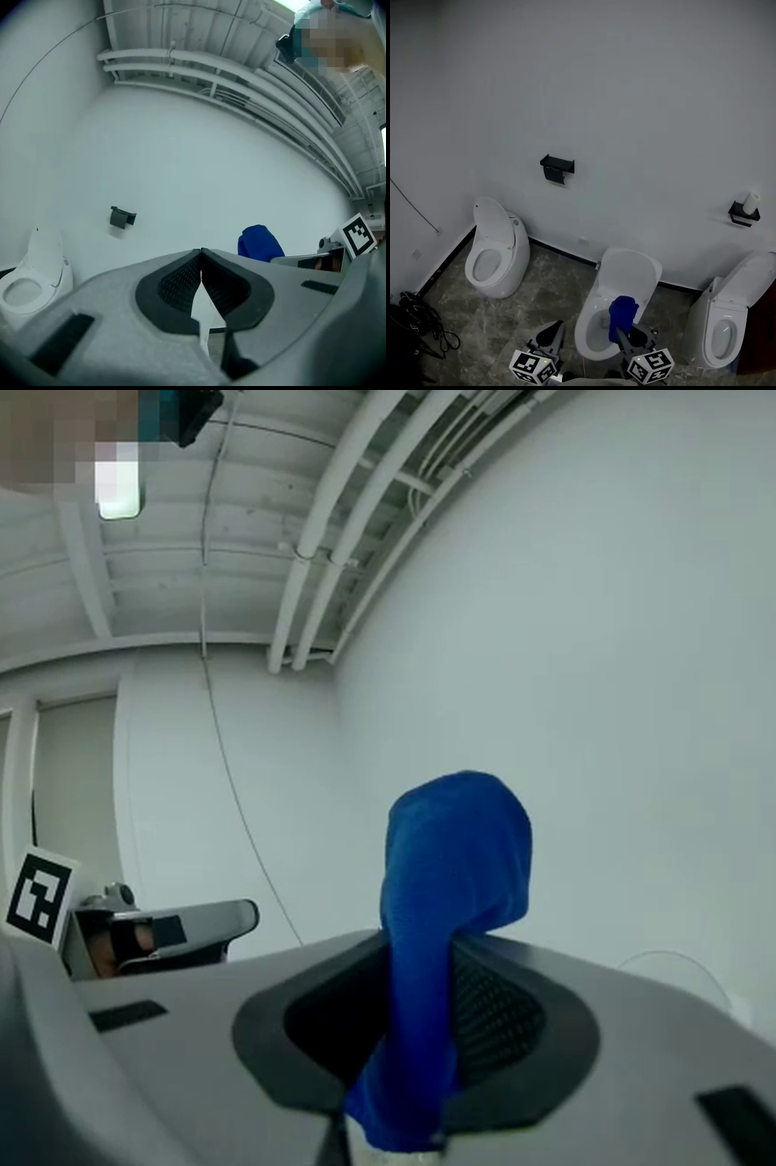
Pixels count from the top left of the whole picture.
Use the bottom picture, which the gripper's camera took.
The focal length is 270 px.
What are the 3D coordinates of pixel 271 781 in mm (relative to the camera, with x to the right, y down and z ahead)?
(-735, 17, 1660)

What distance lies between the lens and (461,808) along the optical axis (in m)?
0.11

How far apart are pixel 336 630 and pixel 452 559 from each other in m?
1.18

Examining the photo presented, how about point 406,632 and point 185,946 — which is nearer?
point 185,946

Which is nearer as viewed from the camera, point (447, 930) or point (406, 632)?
point (447, 930)

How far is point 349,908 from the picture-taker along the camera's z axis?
161.9cm

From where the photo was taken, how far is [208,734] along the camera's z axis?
1566 millimetres

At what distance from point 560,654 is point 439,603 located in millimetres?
611

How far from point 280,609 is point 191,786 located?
3.675 feet

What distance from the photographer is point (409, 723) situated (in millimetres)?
1330

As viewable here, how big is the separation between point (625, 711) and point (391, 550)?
1.31m

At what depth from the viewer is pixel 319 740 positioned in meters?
1.88

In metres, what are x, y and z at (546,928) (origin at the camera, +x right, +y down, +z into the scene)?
(0.546, 0.528, 0.766)

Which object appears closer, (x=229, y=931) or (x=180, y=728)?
(x=229, y=931)

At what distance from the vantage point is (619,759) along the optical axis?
1.867 feet

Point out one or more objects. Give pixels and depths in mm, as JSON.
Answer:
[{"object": "cloth", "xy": [452, 876], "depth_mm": 101}]

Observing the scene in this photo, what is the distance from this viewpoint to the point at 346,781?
1880mm

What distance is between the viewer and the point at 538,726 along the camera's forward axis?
770mm
